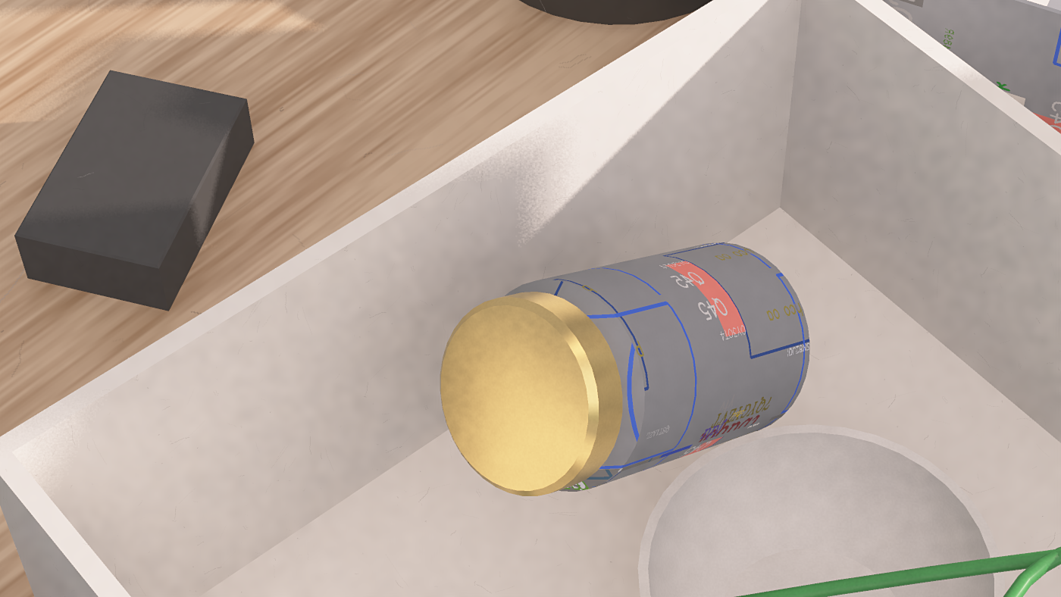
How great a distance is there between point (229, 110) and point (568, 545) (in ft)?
0.681

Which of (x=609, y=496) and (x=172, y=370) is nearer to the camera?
(x=172, y=370)

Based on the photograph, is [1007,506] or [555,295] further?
[1007,506]

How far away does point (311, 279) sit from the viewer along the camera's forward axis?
626 millimetres

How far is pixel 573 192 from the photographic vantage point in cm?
68.9

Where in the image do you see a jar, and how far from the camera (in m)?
[623,367], 0.609 m

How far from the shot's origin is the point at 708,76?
2.294 feet

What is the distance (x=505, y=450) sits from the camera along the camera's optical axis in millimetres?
617

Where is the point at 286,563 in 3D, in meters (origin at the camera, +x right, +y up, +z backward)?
(-0.077, -0.083, -0.699)

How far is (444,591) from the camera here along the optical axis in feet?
2.268

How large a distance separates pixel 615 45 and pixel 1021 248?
0.704ft

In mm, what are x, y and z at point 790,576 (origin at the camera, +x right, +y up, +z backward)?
(81, -86, -688)

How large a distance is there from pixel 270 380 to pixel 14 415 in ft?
0.451

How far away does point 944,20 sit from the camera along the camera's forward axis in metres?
0.734

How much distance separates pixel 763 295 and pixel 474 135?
7.25 inches

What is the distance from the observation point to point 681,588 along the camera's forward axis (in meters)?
0.675

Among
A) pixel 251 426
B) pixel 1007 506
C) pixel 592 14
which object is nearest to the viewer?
pixel 251 426

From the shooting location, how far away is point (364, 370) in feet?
2.210
